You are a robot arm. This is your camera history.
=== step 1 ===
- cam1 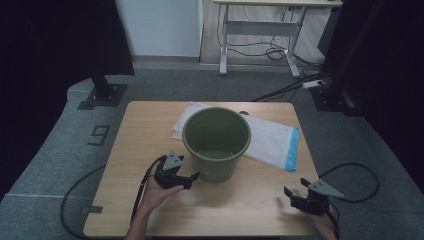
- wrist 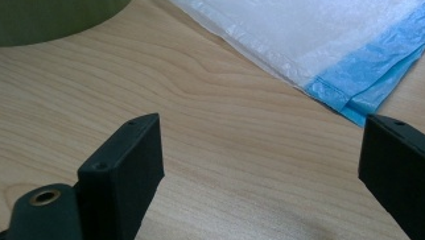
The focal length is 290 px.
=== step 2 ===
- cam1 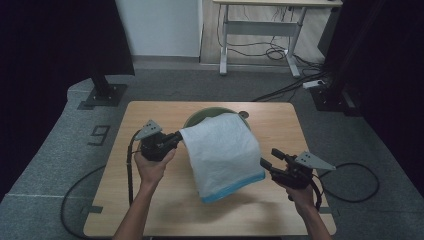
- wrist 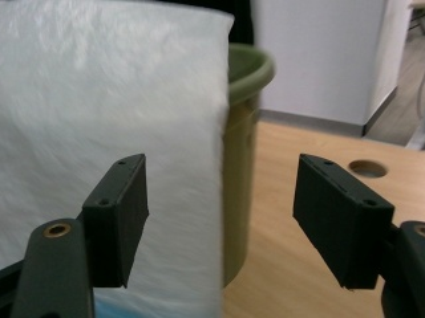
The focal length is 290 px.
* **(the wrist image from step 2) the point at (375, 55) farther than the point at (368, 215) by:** 1.482 meters
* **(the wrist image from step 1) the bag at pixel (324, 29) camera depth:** 0.221 meters
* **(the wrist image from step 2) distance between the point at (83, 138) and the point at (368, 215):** 0.145 meters
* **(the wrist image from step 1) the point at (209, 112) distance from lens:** 0.170 meters
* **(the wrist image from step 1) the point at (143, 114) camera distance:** 0.173 meters
